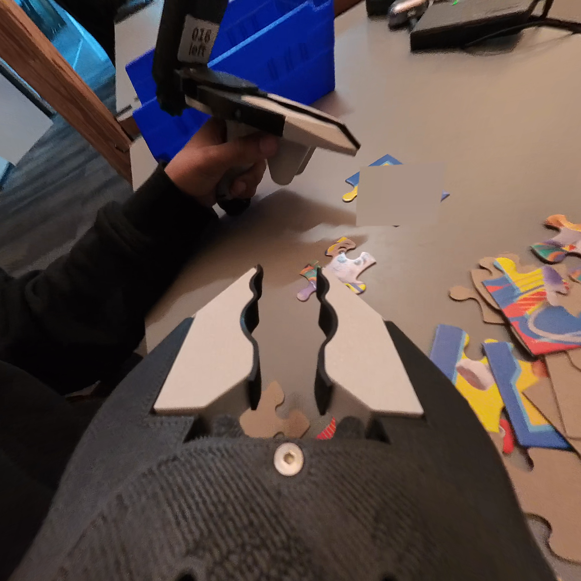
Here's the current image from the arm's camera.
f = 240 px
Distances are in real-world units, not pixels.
Operator: How far from the spot at x=503, y=372 is the spot at x=81, y=122? Use a full sentence.
Robot: The distance of the spot at x=81, y=122 from the spot at x=503, y=372 is about 197.9 centimetres.
Operator: Of the spot at x=479, y=205 and the spot at x=81, y=122, which lies nearer to the camera? Use a full sentence.
Robot: Between the spot at x=479, y=205 and the spot at x=81, y=122, the lens is nearest to the spot at x=479, y=205.
Operator: camera distance: the spot at x=503, y=372 less than the spot at x=372, y=158? Answer yes or no.
Robot: Yes.
